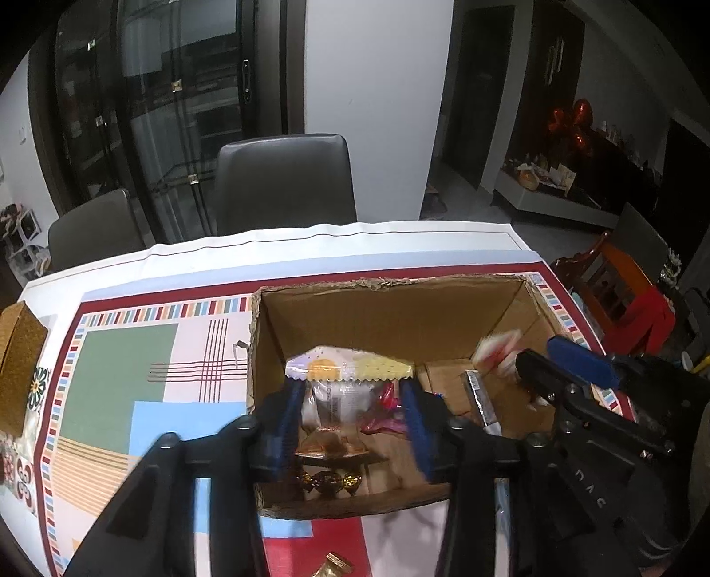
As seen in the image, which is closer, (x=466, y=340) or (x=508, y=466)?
(x=508, y=466)

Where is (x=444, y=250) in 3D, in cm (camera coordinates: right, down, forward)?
(17.4, -9.7, 48.6)

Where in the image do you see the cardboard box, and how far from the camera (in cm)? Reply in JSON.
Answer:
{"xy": [390, 320], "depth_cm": 22.9}

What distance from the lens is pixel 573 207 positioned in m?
1.813

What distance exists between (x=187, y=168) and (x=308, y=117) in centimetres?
67.7

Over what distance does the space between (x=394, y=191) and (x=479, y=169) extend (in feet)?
5.691

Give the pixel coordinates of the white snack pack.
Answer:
(341,382)

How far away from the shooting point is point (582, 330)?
1.195ft

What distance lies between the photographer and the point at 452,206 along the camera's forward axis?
2.142m

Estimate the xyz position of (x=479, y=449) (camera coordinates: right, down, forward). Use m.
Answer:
(0.038, 0.044, 0.067)

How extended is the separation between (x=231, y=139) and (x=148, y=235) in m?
0.821

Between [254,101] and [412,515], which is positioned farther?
[254,101]

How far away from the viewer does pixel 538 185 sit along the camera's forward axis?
1670 mm

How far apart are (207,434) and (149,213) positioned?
1.483 metres

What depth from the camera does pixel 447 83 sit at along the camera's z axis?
2332mm

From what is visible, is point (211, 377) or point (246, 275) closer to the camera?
point (211, 377)

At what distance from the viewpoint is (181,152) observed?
1009mm

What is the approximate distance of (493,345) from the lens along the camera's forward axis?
27.0 centimetres

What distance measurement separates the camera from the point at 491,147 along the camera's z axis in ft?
6.744
